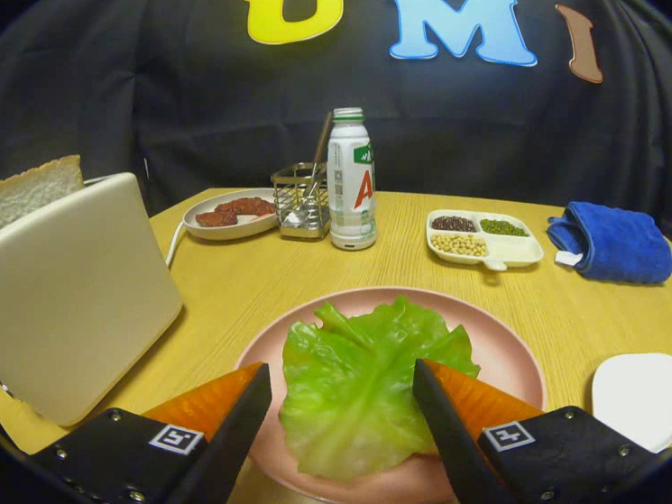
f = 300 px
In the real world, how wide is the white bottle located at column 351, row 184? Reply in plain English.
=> Close to 58mm.
